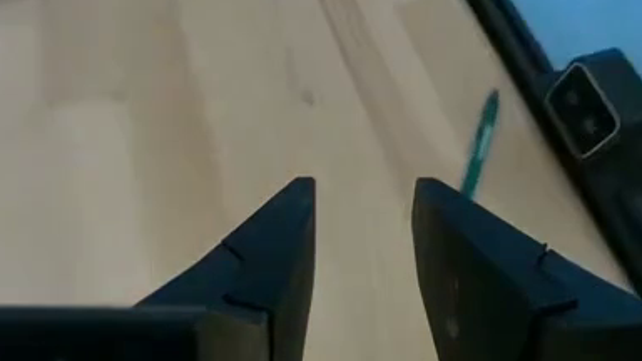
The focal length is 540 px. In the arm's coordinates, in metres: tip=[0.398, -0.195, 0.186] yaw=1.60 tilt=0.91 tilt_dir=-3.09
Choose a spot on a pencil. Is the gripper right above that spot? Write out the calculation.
Pencil: at (489, 116)
Spot straight below the gripper: (348, 353)
Error right in the picture ≈ 0.088 m
Error up in the picture ≈ 0.130 m
Picture right, in the arm's axes = (cos(yaw), sin(yaw)) = (cos(1.60), sin(1.60)) = (-0.029, 1.000)
Picture up, in the arm's axes = (-sin(yaw), cos(yaw)) = (-1.000, -0.029)
Move = error right × picture right + error up × picture up = 0.088 × (-0.029, 1.000) + 0.130 × (-1.000, -0.029) = (-0.133, 0.084) m
New position = tip + move = (0.398, -0.195) + (-0.133, 0.084) = (0.265, -0.111) m
Length of the move = √((-0.133)² + 0.084²) = 0.157 m
Lined up (within 0.02 m)? 0.157 ≥ 0.02, so no
